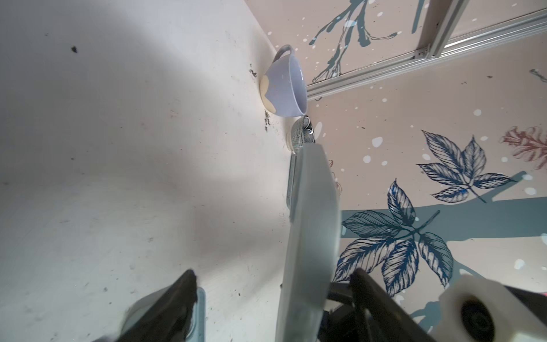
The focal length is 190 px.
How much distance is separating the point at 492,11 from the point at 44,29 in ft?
2.748

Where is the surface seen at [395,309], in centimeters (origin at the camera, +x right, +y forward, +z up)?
(4.2, 6.9, -4.5)

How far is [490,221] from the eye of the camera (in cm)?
49.6

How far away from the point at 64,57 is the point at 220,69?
18.5cm

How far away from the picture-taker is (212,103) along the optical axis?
26.8cm

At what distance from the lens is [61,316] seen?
12.0 centimetres

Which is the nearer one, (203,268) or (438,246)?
(203,268)

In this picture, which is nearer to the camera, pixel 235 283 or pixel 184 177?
pixel 184 177

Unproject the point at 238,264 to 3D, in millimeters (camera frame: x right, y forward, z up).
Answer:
(-50, 281, -124)

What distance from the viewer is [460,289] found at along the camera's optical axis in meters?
0.117

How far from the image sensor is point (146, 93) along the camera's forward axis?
18.3cm

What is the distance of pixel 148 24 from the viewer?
19.2cm

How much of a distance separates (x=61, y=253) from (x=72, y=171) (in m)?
0.049

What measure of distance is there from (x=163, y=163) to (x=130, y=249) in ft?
0.244

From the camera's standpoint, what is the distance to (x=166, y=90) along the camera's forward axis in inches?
8.00

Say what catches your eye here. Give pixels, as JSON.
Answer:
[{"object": "phone case", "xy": [314, 221]}]

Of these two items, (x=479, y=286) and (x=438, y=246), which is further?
(x=438, y=246)

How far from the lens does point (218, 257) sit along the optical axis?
247 mm
